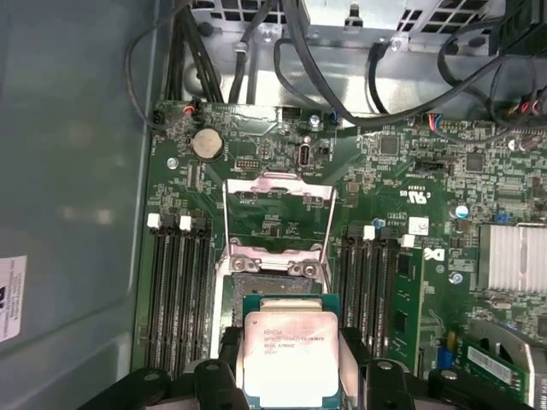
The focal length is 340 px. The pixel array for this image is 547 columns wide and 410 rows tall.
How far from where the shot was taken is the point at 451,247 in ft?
0.734

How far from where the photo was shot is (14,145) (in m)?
0.115

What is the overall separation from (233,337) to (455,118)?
213 millimetres

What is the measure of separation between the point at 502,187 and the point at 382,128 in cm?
8.9

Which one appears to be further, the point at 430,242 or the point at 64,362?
the point at 430,242

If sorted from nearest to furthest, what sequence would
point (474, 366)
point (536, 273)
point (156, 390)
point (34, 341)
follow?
1. point (156, 390)
2. point (34, 341)
3. point (474, 366)
4. point (536, 273)

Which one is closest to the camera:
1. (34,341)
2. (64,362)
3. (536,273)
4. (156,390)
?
(156,390)

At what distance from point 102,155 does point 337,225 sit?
5.77 inches

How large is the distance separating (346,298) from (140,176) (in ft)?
0.520

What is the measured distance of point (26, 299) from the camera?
12.9 cm

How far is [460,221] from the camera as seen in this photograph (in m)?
0.222

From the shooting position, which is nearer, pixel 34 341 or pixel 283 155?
pixel 34 341

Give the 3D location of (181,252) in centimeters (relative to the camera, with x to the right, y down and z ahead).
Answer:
(-6.0, 2.9, 22.5)

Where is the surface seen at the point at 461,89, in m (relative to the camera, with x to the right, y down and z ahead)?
(0.121, -0.076, 0.213)

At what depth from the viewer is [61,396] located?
0.515 ft

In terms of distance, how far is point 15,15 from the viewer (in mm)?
110

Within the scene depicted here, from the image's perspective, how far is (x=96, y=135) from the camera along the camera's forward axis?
168mm

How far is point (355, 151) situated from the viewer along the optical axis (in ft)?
0.753

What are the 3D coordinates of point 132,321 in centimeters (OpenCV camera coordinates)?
(-9.3, 7.5, 22.5)

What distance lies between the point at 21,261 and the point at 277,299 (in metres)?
0.105

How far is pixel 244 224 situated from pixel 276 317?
8.5 cm

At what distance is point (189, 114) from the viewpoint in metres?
0.233

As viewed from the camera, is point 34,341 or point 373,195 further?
point 373,195
